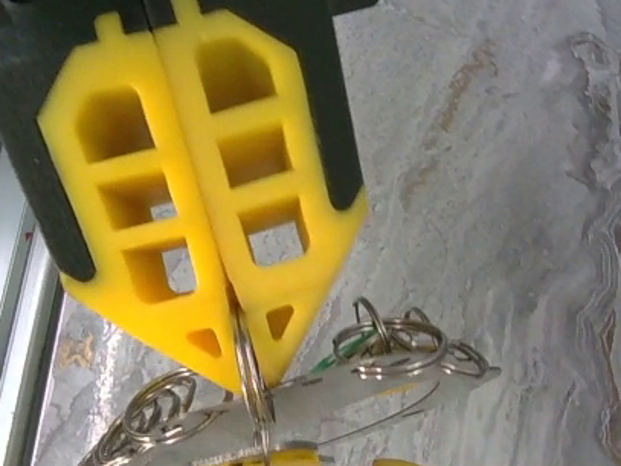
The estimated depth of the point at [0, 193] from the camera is 31.1 cm.
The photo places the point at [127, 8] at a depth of 8.8 cm.
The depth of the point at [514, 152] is 32.1 cm.
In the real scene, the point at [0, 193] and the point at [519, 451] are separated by 28.5 cm, point to point.
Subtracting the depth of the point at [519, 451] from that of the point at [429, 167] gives 6.3 cm.
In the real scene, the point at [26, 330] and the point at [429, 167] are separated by 21.7 cm, point to point.
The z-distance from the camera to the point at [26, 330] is 27.8 cm.
